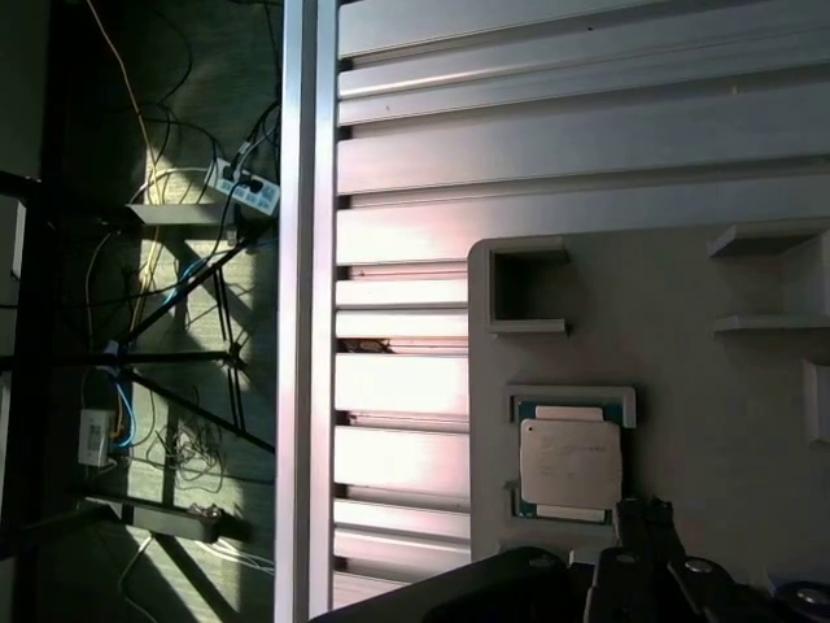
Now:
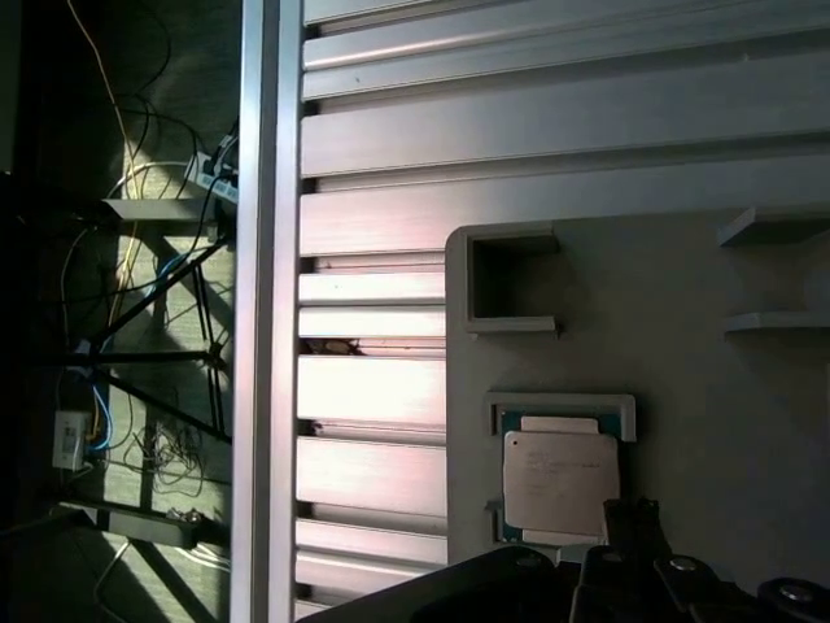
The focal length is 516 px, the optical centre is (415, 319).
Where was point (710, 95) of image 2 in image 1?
[701, 123]
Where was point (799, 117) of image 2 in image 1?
[780, 142]
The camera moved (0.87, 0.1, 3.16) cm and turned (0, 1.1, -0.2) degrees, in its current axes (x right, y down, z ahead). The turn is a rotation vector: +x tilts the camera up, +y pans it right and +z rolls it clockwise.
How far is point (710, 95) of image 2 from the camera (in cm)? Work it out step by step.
In image 1: (701, 123)
Lens distortion: small
With the camera's turn undone = (701, 123) rotated by (0, -1.1, 0.2) degrees = (689, 126)
Disparity in y = 126 - 95 = 31 px
Pixels from centre = 126 - 319 = -193 px
Depth = (focal length * move down - pixels from centre * move ahead) / disparity = (516 * 0.1 - (-193) * 3.16) / 31 = (51.6 - (-609.88)) / 31 = 661.48 / 31 = 21.3 cm
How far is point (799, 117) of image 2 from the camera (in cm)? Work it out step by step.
In image 1: (780, 142)
Lens distortion: small
With the camera's turn undone = (780, 142) rotated by (0, -1.1, 0.2) degrees = (766, 146)
Disparity in x = 766 - 799 = -33 px
Pixels from centre = 766 - 415 = 351 px
Depth = (focal length * move right - pixels from centre * move ahead) / disparity = (516 * 0.87 - 351 * 3.16) / (-33) = (448.92 - 1109.16) / (-33) = -660.24 / (-33) = 20.0 cm
